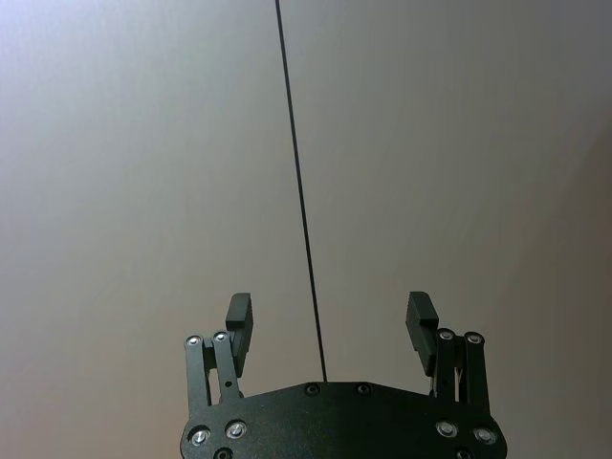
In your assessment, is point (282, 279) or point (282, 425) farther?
point (282, 279)

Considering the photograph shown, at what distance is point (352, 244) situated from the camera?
42.7 centimetres

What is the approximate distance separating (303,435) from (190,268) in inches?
12.58

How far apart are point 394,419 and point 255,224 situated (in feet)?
1.045

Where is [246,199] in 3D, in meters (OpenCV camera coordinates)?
(-0.067, -0.033, 0.410)

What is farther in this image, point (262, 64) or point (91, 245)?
point (262, 64)

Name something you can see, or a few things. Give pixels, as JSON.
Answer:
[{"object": "thin black cable", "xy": [300, 191]}]

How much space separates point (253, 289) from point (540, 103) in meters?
0.413

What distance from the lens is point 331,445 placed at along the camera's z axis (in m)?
0.104

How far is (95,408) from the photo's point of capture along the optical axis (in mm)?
385

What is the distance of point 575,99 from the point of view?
18.32 inches

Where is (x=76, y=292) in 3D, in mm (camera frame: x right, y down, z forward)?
(-238, 64, 383)

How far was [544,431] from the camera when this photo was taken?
1.520 ft

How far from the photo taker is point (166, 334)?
397 mm

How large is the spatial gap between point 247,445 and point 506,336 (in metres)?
0.441

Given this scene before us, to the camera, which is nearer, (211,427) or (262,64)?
(211,427)

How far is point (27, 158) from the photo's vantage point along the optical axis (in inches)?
14.76

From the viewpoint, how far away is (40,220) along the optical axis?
37.7 cm
